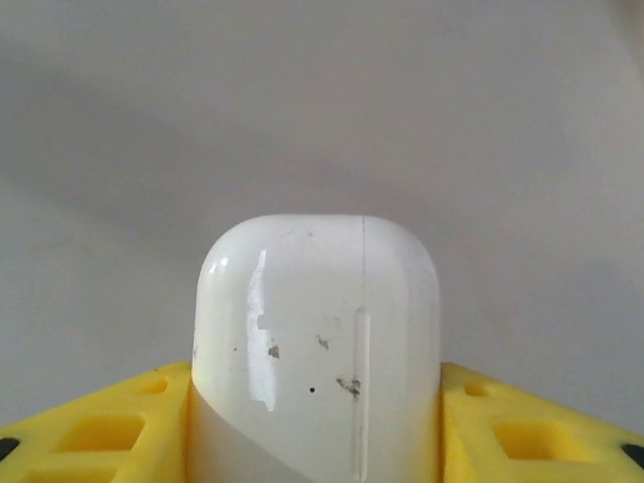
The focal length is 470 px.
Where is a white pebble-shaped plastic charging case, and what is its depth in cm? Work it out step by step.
Pixel: (315, 373)
Opposite edges: (193, 362), (438, 362)
Size in pixels = 438 - 193 = 245 px
Physical size: about 4.2 cm
Depth = focal length * physical size / size in pixels = 470 * 4.2 / 245 = 8.1 cm
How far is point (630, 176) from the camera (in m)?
0.42
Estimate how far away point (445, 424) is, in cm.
6.7
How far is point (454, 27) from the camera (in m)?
0.42
